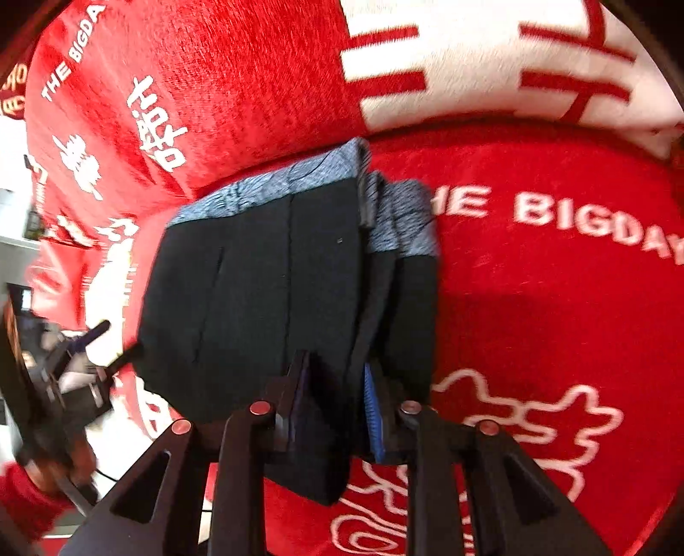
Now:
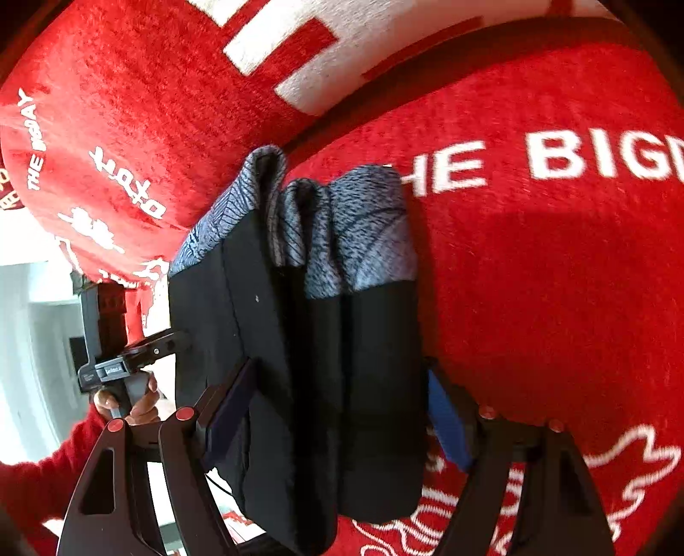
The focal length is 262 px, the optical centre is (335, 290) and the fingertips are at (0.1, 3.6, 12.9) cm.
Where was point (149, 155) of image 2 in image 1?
[205, 104]
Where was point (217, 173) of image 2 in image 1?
[264, 145]
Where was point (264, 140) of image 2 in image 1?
[325, 134]
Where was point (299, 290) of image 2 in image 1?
[365, 245]
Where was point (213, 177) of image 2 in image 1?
[257, 147]
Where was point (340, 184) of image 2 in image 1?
[401, 185]
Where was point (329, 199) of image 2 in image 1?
[392, 193]
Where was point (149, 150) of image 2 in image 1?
[208, 99]
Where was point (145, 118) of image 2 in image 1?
[227, 69]
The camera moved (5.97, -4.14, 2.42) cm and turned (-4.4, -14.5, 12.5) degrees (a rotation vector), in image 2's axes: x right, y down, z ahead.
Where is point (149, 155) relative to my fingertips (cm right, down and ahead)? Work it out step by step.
Same point in image 1: (205, 104)
Lens distortion: too large to triangulate
Depth ≈ 17.3 cm
Right of the camera ≈ -17.3 cm
Down from the camera ≈ -12.6 cm
Offset = (right, down, depth) − fingertips = (-17.3, -12.6, 17.3) − (0.1, 3.6, 12.9) = (-17.4, -16.2, 4.4) cm
If I closed now, would that point be between the fingertips? no
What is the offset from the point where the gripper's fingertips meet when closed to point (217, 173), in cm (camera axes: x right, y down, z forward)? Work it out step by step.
Same point in image 1: (264, 145)
Lens distortion: significant, but it mostly cancels in the depth
With the camera's turn undone = (264, 145) rotated by (4.4, 14.5, -12.5) degrees = (299, 138)
Shift in x = 299 − 217 = 82 px
Pixels from centre = 299 − 335 = -36 px
Depth = (focal length × move right − pixels from centre × move ahead) ÷ shift = (262 × 5.97 − (-36) × 2.42) ÷ 82 = (1564.14 − (-87.12)) ÷ 82 = 1651.26 ÷ 82 = 20.1 cm
Right of the camera ≈ -10.6 cm
Down from the camera ≈ -10.6 cm
Offset = (right, down, depth) − fingertips = (-10.6, -10.6, 20.1) − (0.1, 3.6, 12.9) = (-10.7, -14.2, 7.2) cm
If I closed now, would that point be between the fingertips? no
